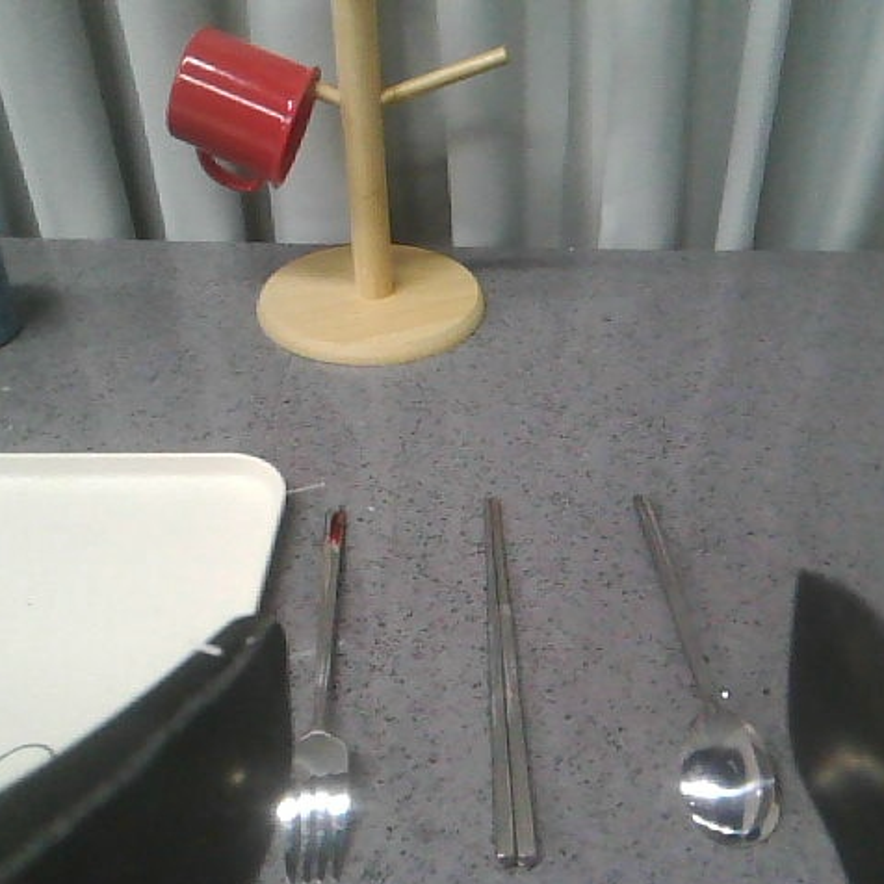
(1) Which ways, and how much each, should the gripper shift so its fingertips land on the spoon @ column 728, row 788?
A) right: 0.07 meters, then down: 0.17 meters, then forward: 0.17 meters
B) right: 0.07 meters, then up: 0.17 meters, then forward: 0.17 meters
C) left: 0.07 meters, then up: 0.17 meters, then forward: 0.17 meters
D) left: 0.07 meters, then down: 0.17 meters, then forward: 0.17 meters
Solution: A
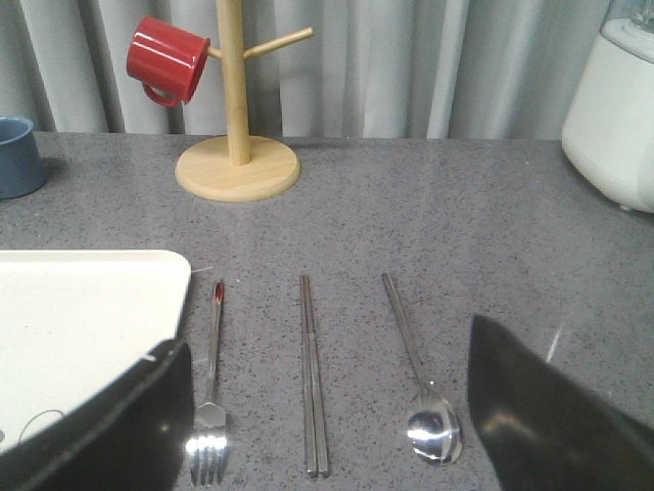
(2) Which ways, and how much each, should the gripper shift so its fingertips land on the spoon @ column 434, row 427?
A) right: 0.07 meters, then down: 0.17 meters, then forward: 0.18 meters
B) right: 0.07 meters, then up: 0.17 meters, then forward: 0.18 meters
C) left: 0.07 meters, then up: 0.17 meters, then forward: 0.18 meters
D) left: 0.07 meters, then down: 0.17 meters, then forward: 0.18 meters
Solution: A
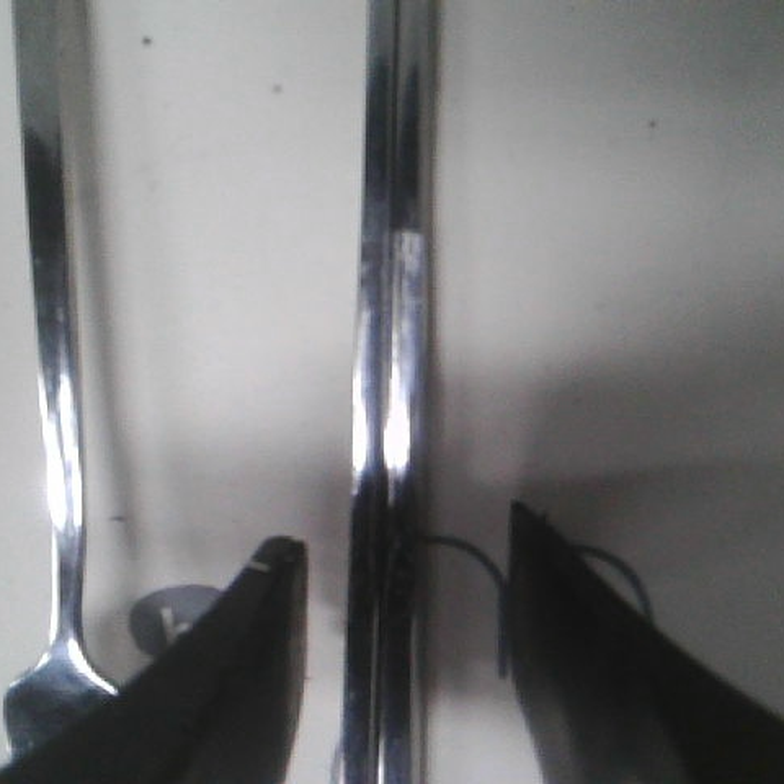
(3) Which ways, and how much each, should the gripper shift so its fingertips land on the spoon @ column 62, row 686?
A) left: 0.06 meters, then down: 0.02 meters, then forward: 0.01 meters
B) right: 0.06 meters, then down: 0.02 meters, then forward: 0.01 meters
C) left: 0.06 meters, then up: 0.02 meters, then forward: 0.01 meters
D) right: 0.06 meters, then up: 0.02 meters, then forward: 0.01 meters
Solution: A
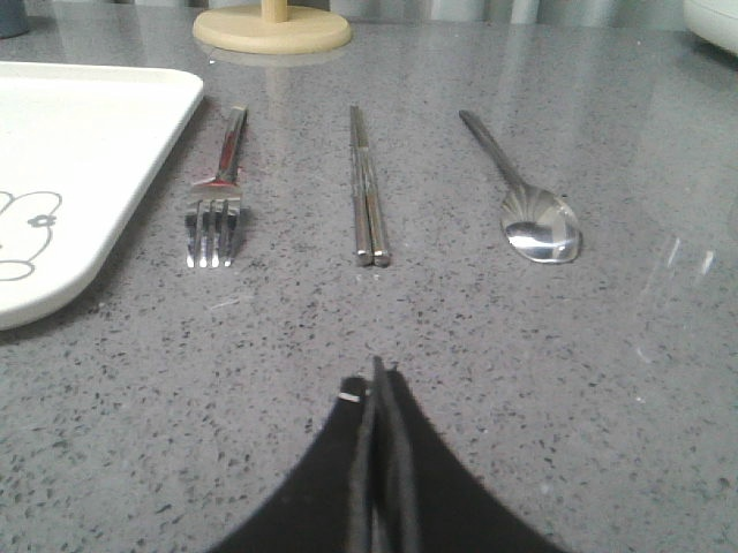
(4) Which ways, and how much each, should the gripper shift so its fingertips land on the fork @ column 213, row 204?
A) right: 0.07 meters, then up: 0.01 meters, then forward: 0.15 meters
B) left: 0.07 meters, then up: 0.01 meters, then forward: 0.15 meters
Solution: B
